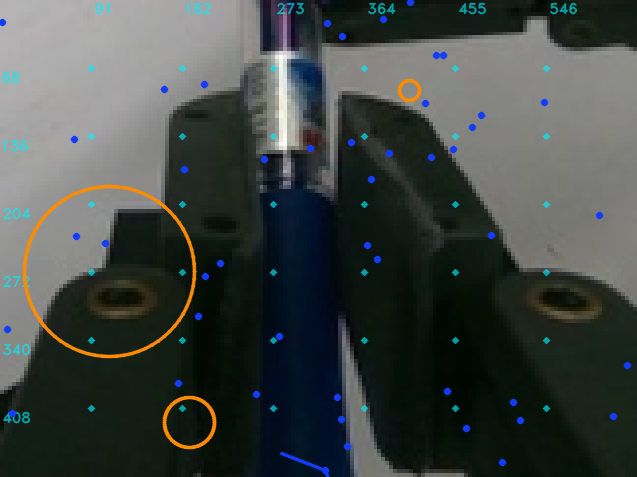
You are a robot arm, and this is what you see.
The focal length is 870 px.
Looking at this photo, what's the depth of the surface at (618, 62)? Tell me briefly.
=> Roughly 29.1 cm.
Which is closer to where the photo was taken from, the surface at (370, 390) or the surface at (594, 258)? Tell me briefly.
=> The closer one is the surface at (370, 390).
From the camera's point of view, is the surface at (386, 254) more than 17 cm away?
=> no
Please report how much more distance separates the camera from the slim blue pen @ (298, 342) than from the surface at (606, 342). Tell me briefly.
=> Roughly 2.1 cm farther from the camera.
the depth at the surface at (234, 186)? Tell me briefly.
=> The depth is 8.7 cm.
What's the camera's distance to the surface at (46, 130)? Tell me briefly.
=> Around 22.4 cm.
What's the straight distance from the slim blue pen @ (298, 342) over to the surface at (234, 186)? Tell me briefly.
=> Looks like 1.8 cm.
